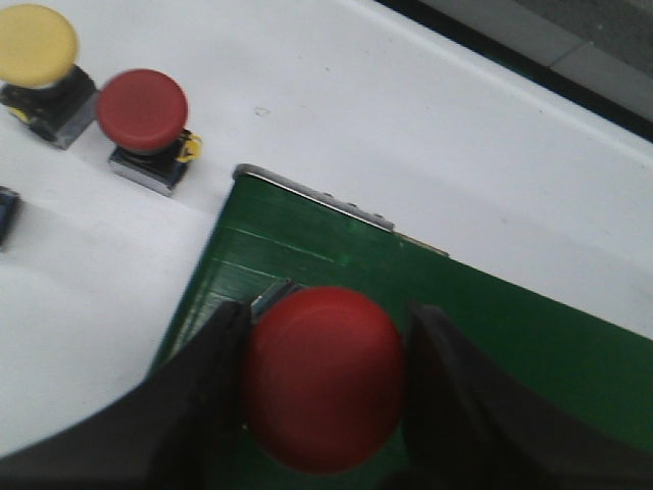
Less than 7 centimetres from the camera: is that where the red button at (x=323, y=377) is? Write 1 for yes and 0 for no.
0
Work out which of the spot at (x=393, y=251) and the spot at (x=177, y=400) is closer to the camera.
the spot at (x=177, y=400)
how far away is the yellow button at (x=36, y=46) from the camera in this shot
Measure in cm.
roughly 21.2 centimetres
What's the distance to the spot at (x=203, y=424) from the camera position? Measure in cm.
roughly 7.9 centimetres
Depth of the spot at (x=517, y=146) from the viewer? Measure in cm.
roughly 36.4 centimetres
Find the distance between the spot at (x=63, y=406) and the camera. Measure in cm.
roughly 24.8 centimetres
How far back from the lens is the spot at (x=524, y=339)? Measure in cm.
roughly 24.9 centimetres
Range to the spot at (x=16, y=131)? Measure in cm.
roughly 27.3 centimetres
